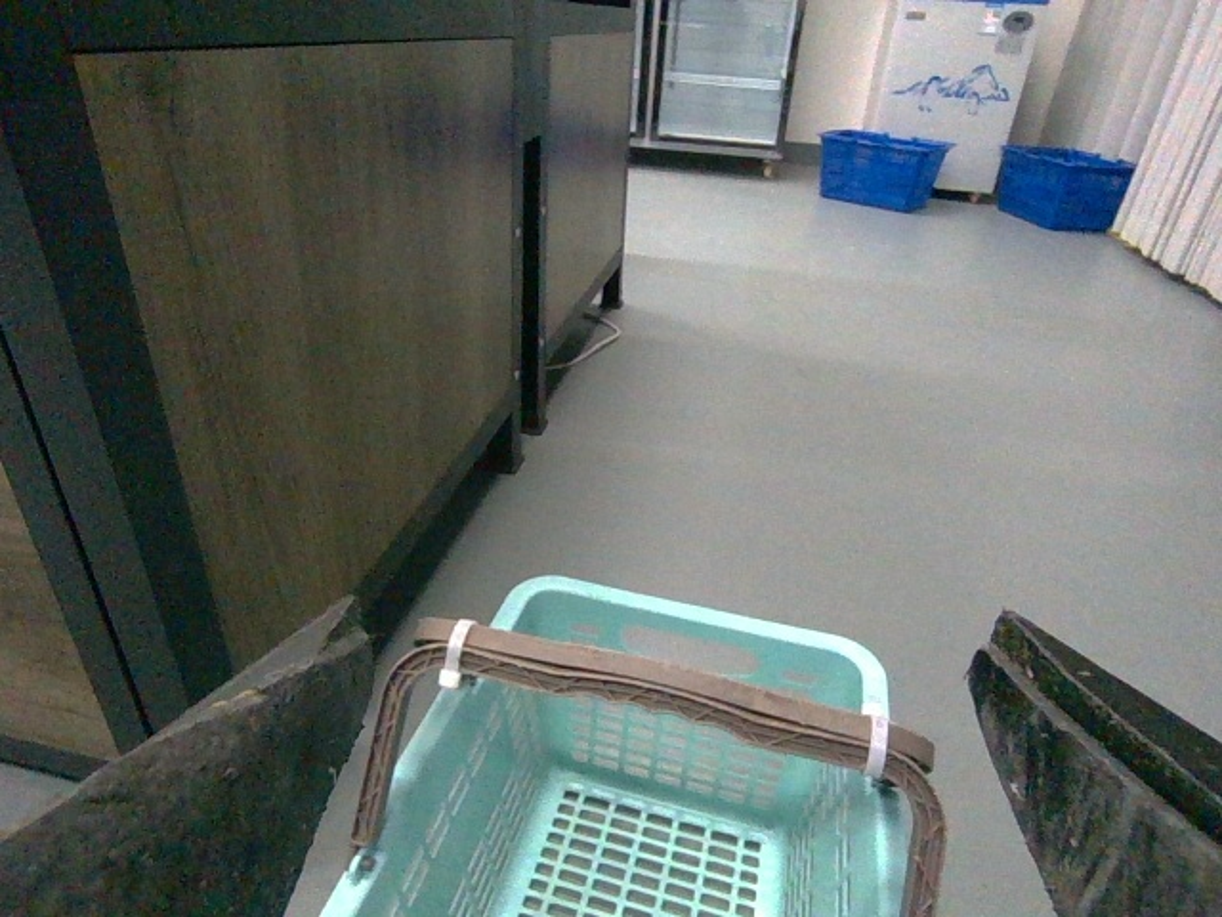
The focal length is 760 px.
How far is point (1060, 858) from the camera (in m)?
0.081
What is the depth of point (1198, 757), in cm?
7.0
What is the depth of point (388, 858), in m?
0.405
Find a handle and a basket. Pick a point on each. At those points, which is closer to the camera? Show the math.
Handle: pixel (669, 684), depth ≈ 37.1 cm
Basket: pixel (688, 629), depth ≈ 57.7 cm
Compare the depths: 37.1 < 57.7
Closer: handle
